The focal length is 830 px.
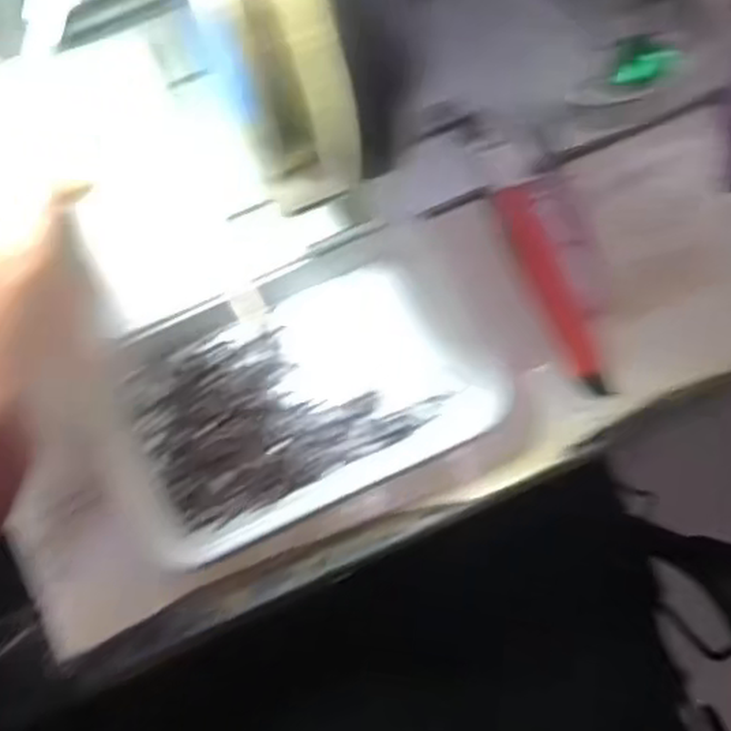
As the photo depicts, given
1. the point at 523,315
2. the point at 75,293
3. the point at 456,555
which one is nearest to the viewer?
the point at 75,293

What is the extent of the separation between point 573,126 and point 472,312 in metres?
0.10

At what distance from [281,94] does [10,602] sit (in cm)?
27.5

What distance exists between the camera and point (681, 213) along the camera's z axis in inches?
16.01

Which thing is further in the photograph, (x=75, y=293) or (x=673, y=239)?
(x=673, y=239)

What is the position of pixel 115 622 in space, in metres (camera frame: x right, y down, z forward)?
(-0.113, 0.116, 0.369)

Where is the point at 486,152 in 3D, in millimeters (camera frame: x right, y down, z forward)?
(54, -97, 382)

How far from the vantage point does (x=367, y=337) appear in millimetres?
383

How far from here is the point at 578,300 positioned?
0.39 metres

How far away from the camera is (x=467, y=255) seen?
0.39m

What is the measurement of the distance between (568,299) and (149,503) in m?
0.21

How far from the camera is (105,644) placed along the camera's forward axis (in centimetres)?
36.9

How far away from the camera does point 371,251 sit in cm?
37.8

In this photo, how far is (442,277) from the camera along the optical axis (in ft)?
1.27

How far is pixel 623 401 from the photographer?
382 mm

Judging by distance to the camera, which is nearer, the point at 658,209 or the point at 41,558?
the point at 41,558

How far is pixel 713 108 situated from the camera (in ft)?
1.36

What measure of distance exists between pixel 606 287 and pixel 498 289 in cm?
5.1

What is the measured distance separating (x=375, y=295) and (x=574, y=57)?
0.475 ft

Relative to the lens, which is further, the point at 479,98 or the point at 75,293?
the point at 479,98

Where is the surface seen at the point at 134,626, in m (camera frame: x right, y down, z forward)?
(-0.105, 0.118, 0.370)

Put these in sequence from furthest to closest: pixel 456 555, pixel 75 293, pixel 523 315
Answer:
pixel 456 555 → pixel 523 315 → pixel 75 293

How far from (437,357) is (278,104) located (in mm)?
184
